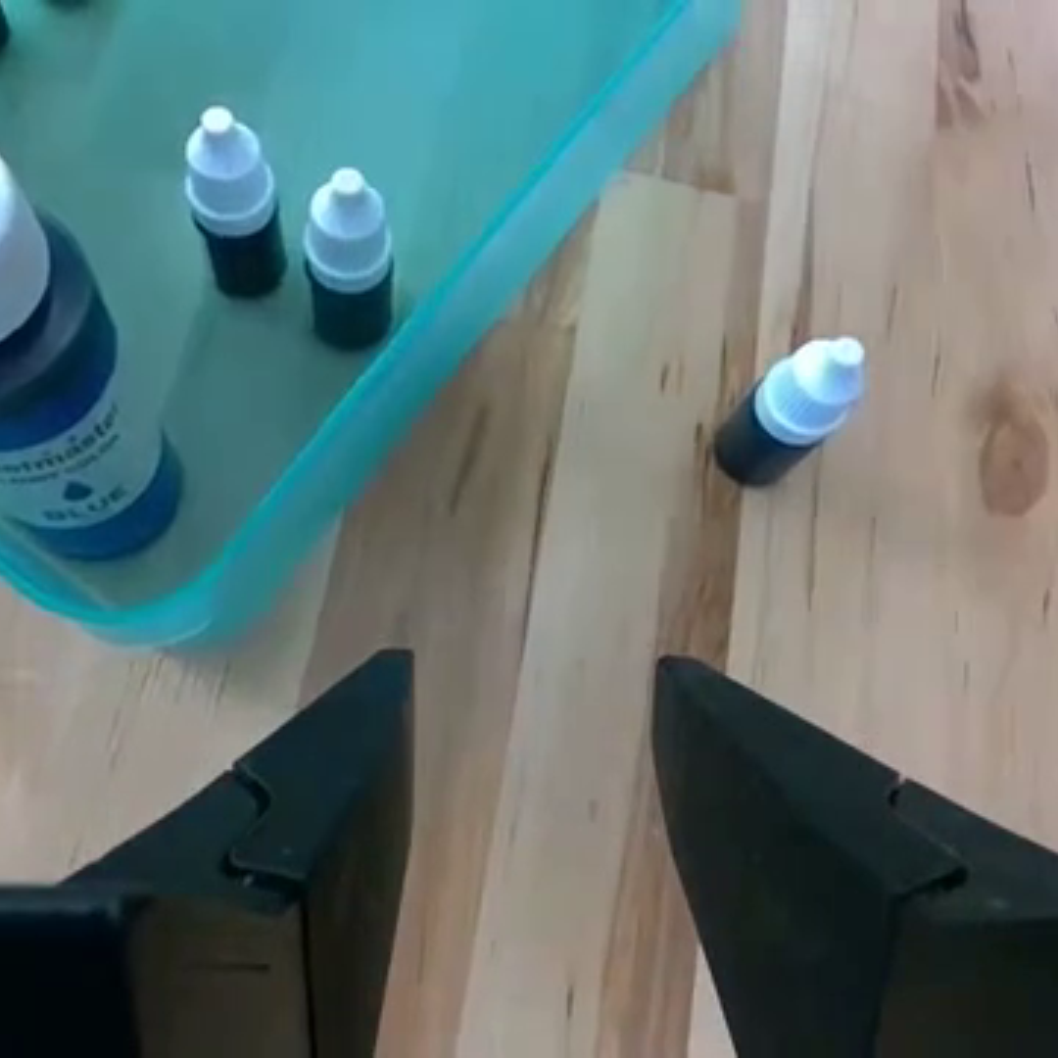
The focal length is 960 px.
The estimated depth of the small bottle at (794, 409) from the camera is 191mm.
The real-world width of the small bottle at (794, 409) is close to 17mm.
